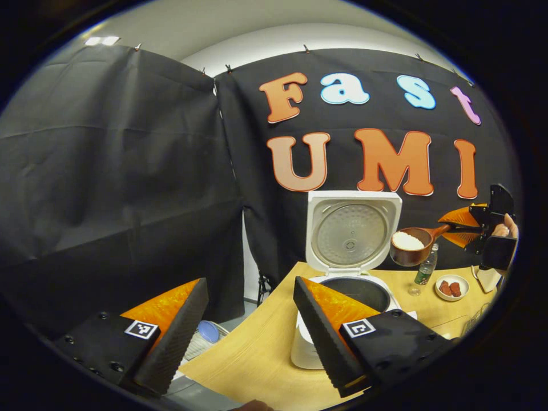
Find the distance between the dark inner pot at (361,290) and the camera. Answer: 41.9 centimetres.
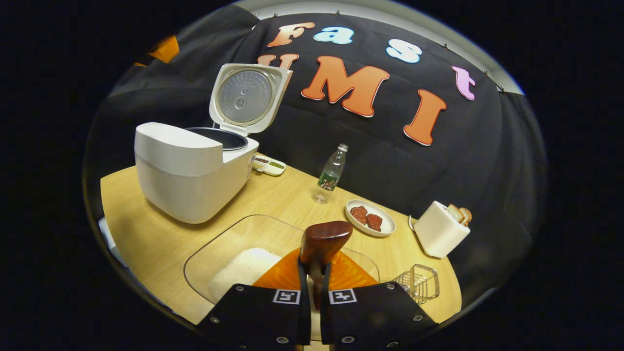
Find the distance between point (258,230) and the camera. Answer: 30.4 centimetres.
